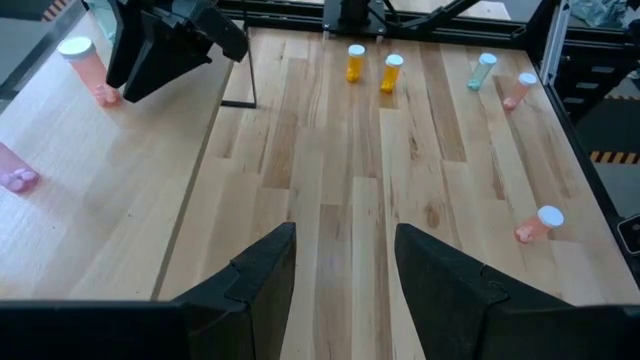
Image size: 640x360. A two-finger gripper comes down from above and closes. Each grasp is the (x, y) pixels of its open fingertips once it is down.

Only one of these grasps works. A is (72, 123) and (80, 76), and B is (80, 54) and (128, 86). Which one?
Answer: B

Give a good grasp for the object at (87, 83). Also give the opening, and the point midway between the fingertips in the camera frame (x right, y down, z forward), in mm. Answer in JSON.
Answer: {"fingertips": [[64, 76], [129, 70]], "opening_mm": 59, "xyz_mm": [-222, -108, 318]}

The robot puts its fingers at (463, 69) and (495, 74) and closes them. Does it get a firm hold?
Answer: Yes

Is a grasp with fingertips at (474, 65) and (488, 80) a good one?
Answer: Yes

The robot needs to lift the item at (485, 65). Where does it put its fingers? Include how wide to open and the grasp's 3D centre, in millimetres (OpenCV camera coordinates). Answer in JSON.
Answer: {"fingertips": [[469, 62], [491, 84]], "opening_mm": 62, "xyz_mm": [281, -194, 570]}

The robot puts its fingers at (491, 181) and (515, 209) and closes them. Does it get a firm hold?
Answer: No

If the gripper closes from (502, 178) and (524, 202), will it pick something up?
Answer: No

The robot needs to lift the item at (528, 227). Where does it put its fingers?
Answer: [[523, 211], [552, 241]]

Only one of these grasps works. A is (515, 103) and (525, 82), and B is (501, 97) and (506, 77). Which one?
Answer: A

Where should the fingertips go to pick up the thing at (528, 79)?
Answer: [[504, 89], [531, 95]]

